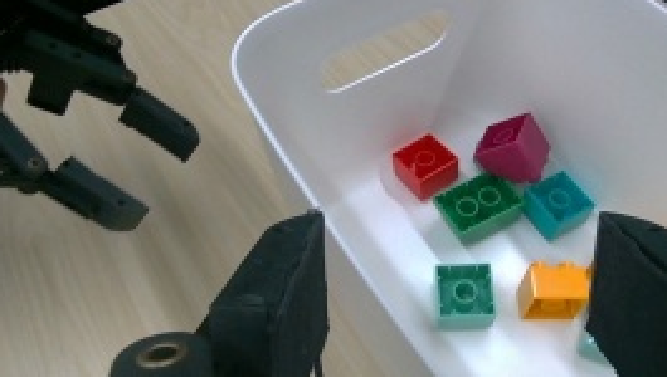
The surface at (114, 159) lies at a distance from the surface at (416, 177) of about 218 mm.
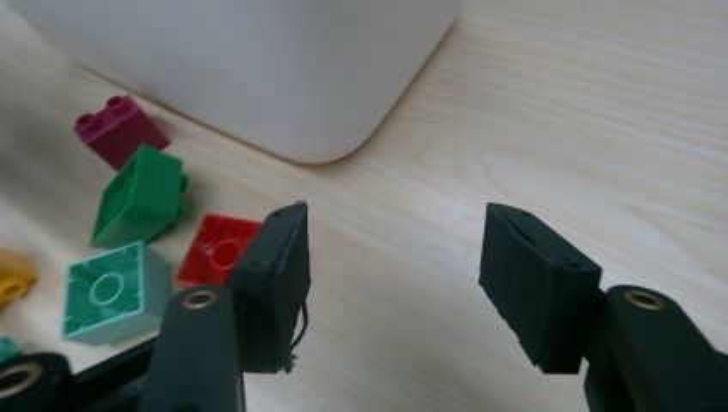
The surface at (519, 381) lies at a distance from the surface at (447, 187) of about 88 mm.
